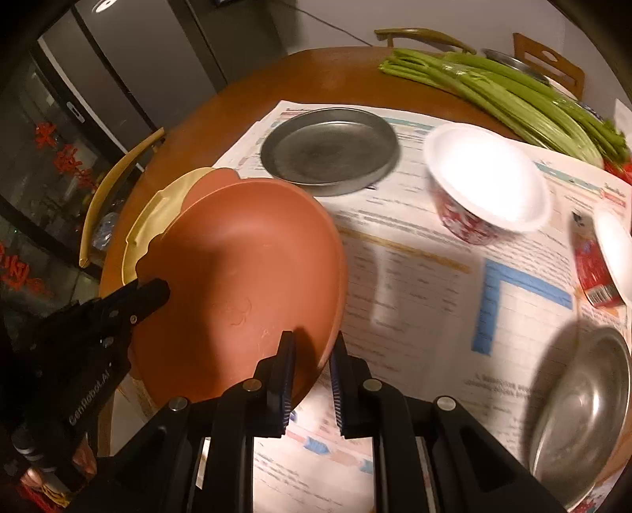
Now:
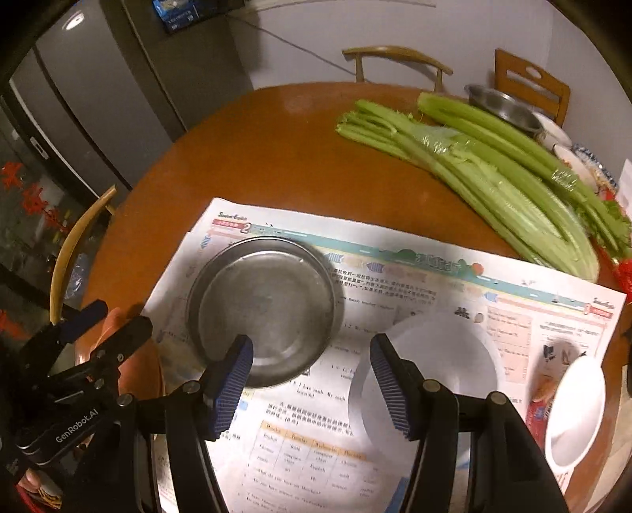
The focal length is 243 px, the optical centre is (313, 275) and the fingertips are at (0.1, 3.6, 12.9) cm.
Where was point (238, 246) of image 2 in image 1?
[310, 114]
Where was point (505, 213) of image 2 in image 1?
[517, 112]
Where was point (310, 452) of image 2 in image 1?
[383, 253]
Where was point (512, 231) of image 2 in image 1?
[524, 126]
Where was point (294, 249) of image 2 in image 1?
[358, 116]
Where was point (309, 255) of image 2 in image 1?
[370, 117]
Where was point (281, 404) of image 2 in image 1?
[351, 209]
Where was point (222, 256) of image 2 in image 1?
[295, 120]
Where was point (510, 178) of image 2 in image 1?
[518, 94]
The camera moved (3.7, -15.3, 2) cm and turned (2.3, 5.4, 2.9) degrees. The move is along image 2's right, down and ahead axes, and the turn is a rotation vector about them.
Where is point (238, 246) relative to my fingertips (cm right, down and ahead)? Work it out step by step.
Match in image 1: (310, 114)
Lens distortion: too large to triangulate
Estimated depth ~ 23.0 cm
Right of the camera ~ -7.3 cm
Down from the camera ~ -2.9 cm
From the fingertips = (right, down, depth) - fingertips = (-7.3, -2.9, 23.0) - (0.1, 3.6, 12.9) = (-7.4, -6.5, 10.1) cm
Between the fingers? no
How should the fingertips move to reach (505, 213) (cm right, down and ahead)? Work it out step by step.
Match in image 1: (517, 112)
Lens distortion: too large to triangulate
Estimated depth ~ 18.1 cm
Right of the camera ~ 19.3 cm
Down from the camera ~ -6.3 cm
From the fingertips = (right, down, depth) - fingertips = (19.3, -6.3, 18.1) - (0.1, 3.6, 12.9) = (19.2, -9.9, 5.2) cm
Between the fingers? no
